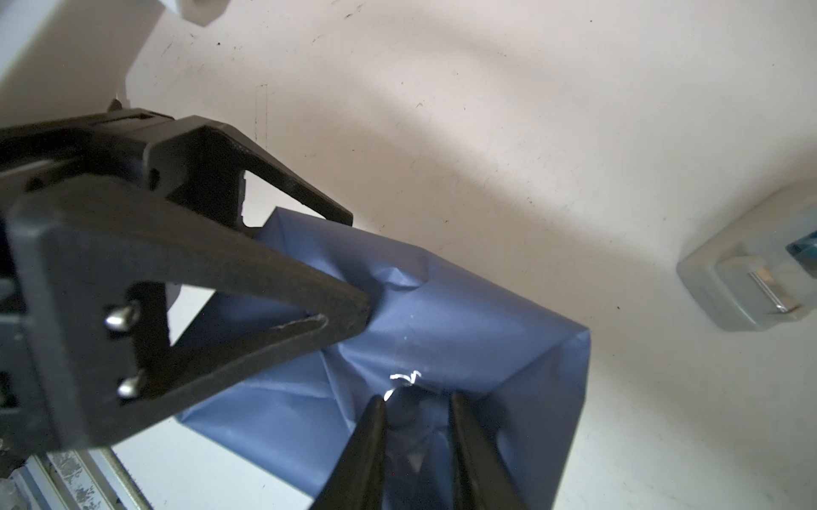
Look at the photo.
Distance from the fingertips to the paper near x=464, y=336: twenty-nine millimetres.
